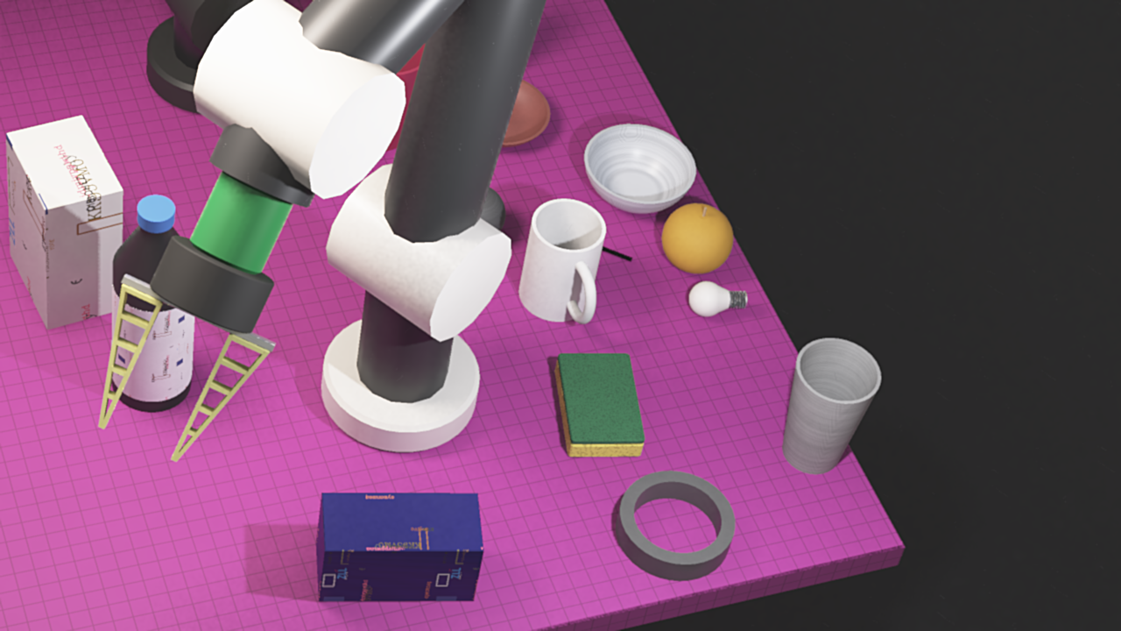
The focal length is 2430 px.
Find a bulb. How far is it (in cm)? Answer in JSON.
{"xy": [715, 299], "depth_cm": 223.7}
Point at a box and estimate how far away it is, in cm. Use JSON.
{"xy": [398, 547], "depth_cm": 194.3}
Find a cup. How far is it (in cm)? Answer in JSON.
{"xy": [828, 402], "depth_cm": 206.3}
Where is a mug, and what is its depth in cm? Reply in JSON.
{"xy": [562, 261], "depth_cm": 217.0}
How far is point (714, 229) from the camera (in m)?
2.254
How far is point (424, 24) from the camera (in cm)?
174.7
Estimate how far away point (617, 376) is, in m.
2.162
